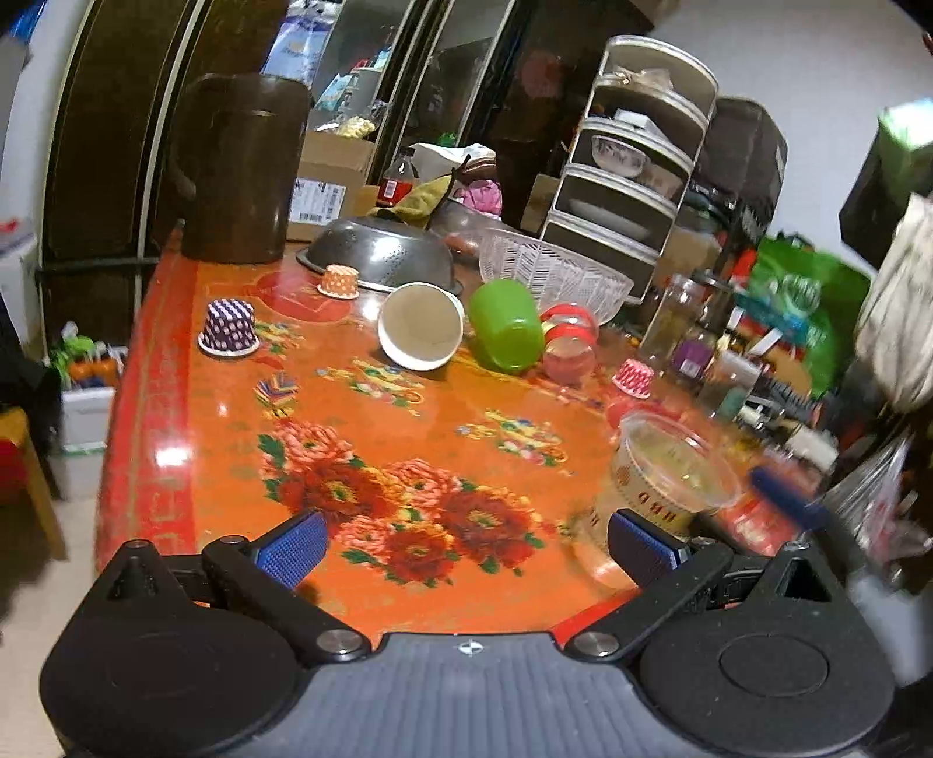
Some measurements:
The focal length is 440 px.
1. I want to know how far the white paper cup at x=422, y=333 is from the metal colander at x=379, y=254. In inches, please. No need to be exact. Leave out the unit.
10
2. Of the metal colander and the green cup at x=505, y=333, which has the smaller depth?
green cup
